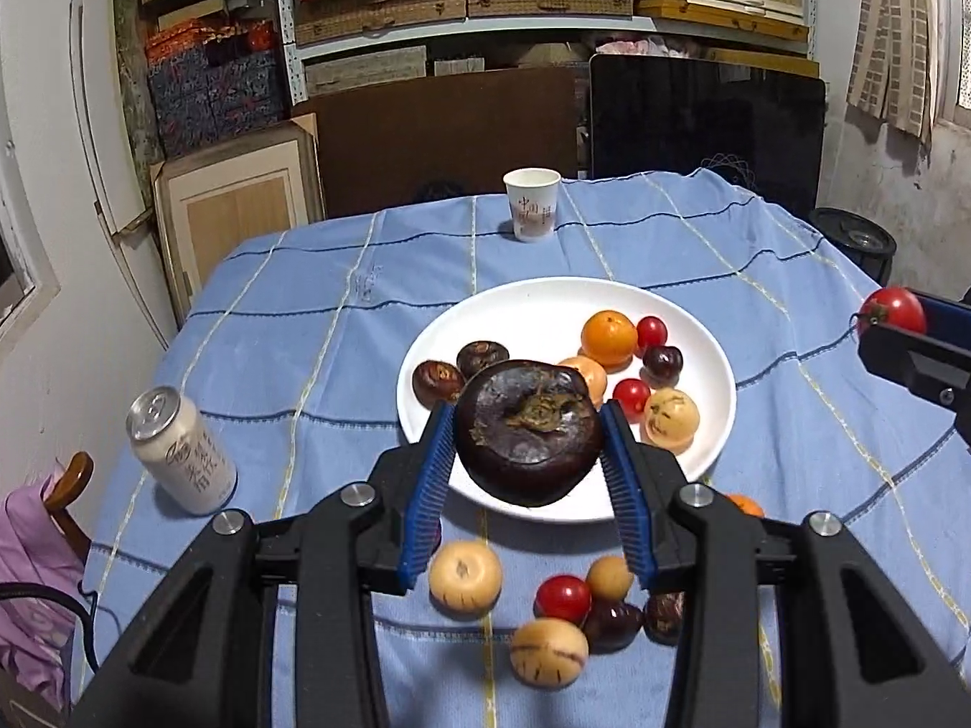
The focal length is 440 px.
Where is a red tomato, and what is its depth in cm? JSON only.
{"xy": [565, 596], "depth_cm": 19.7}
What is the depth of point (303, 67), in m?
1.11
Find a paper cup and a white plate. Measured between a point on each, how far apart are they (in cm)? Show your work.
Paper cup: pixel (533, 188), depth ≈ 52.6 cm
White plate: pixel (537, 318), depth ≈ 41.6 cm
Gap across the image ≈ 15.4 cm
Depth gap = 52.6 - 41.6 = 11.0 cm
Total distance = √(gap across the image² + depth gap²) = √(15.4² + 11.0²) = 18.9 cm
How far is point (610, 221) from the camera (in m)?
0.61
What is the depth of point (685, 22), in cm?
120.8
